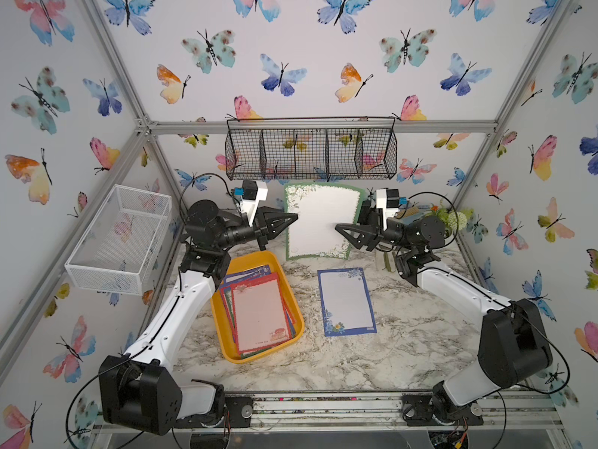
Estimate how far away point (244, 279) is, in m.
1.009
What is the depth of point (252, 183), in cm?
55.6
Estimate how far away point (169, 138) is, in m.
1.006
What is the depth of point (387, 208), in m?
0.588
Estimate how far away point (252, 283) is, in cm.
99.5
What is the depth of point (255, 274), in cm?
102.2
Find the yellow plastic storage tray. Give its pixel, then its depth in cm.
(265, 259), 99.3 cm
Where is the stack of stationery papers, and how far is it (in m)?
(254, 294), 0.973 m
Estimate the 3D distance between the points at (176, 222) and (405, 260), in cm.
98.4
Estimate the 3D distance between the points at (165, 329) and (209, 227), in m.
0.190
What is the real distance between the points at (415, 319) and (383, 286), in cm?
14.8
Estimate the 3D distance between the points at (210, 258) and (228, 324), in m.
0.418
